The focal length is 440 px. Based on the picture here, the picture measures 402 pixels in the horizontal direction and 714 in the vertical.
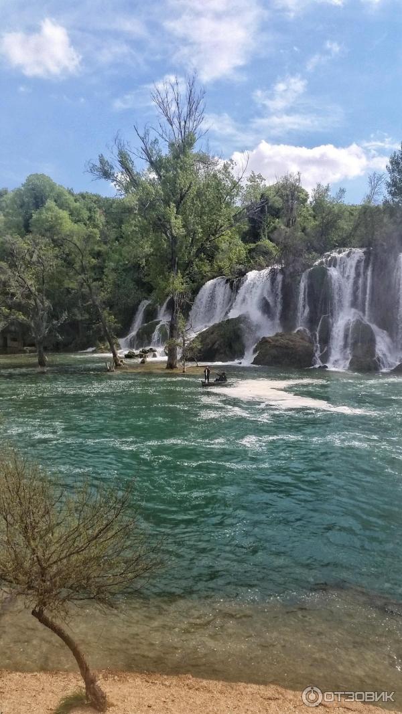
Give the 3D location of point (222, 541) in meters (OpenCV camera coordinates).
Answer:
(0.40, 3.42, 8.15)

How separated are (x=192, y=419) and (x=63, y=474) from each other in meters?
6.80

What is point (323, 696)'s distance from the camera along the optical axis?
15.5ft

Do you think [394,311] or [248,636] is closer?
[248,636]

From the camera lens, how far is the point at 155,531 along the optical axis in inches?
332

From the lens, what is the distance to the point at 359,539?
27.1 feet

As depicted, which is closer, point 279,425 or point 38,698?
point 38,698

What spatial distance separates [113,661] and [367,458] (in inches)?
367

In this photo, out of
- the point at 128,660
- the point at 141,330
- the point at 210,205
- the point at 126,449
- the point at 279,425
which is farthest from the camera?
the point at 141,330

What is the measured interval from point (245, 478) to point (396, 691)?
6349 millimetres

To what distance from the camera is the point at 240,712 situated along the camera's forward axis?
4.38 m

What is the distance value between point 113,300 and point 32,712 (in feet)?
169

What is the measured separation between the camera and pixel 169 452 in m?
13.2

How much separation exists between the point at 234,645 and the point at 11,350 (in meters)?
51.8

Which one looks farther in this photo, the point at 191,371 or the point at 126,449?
the point at 191,371

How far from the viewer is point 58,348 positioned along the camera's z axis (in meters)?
54.6

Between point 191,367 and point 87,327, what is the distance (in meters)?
26.4

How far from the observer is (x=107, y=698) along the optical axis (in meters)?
4.39

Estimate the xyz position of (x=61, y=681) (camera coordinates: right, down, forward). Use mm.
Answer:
(-1507, 3522, 4777)

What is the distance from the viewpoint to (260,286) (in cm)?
4075

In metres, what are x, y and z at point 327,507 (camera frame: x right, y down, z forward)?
(2.76, 3.28, 9.59)

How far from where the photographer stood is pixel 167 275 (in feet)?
103

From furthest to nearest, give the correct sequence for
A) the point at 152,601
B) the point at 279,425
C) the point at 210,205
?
the point at 210,205, the point at 279,425, the point at 152,601
